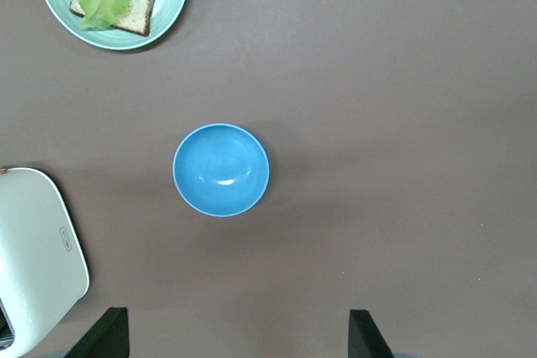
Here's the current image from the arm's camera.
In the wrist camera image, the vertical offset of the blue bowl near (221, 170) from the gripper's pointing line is 35 millimetres up.
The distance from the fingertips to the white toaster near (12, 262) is 411 millimetres.
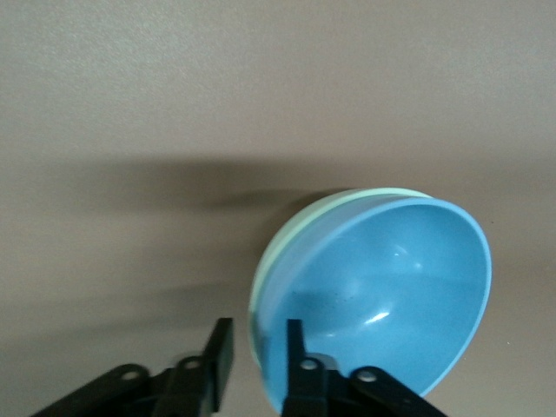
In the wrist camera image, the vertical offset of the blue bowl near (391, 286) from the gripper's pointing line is 10 millimetres up.
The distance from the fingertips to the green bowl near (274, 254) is 42 millimetres.
